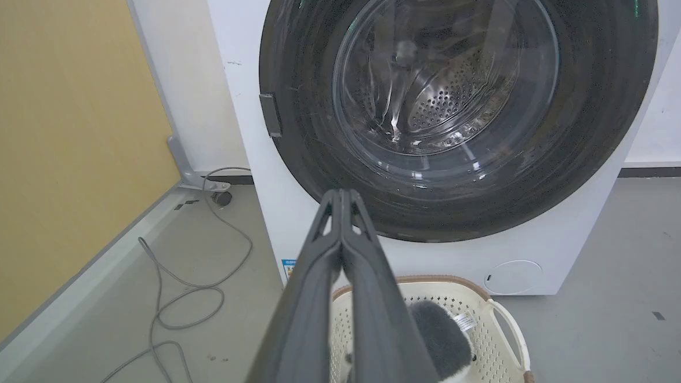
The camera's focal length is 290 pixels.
**Question:** How far away does the white washing machine near (x=289, y=211) sit from the point where this was shot?
Options: 26.9 centimetres | 53.7 centimetres
**Answer:** 53.7 centimetres

**Question:** Tell me which of pixel (x=413, y=242) and the yellow panel near (x=55, y=124) sits nearer to the lens.
Options: the yellow panel near (x=55, y=124) | pixel (x=413, y=242)
**Answer:** pixel (x=413, y=242)

**Question:** How far do you reckon pixel (x=460, y=285) is from the white washing machine near (x=289, y=211)?
Options: 21.1 centimetres | 34.2 centimetres | 13.0 centimetres
**Answer:** 34.2 centimetres

**Question:** What's the z-distance of pixel (x=435, y=54) from the camera?
Options: 87.0 centimetres | 58.7 centimetres | 39.6 centimetres | 26.7 centimetres
**Answer:** 39.6 centimetres

**Question:** How far away does pixel (x=53, y=369) sit from the point where this was shot?
Options: 61.0 centimetres | 30.0 centimetres
**Answer:** 61.0 centimetres

**Question:** Which one is farther, camera-wise: pixel (x=633, y=347) or pixel (x=584, y=60)?
Options: pixel (x=584, y=60) | pixel (x=633, y=347)
**Answer:** pixel (x=633, y=347)

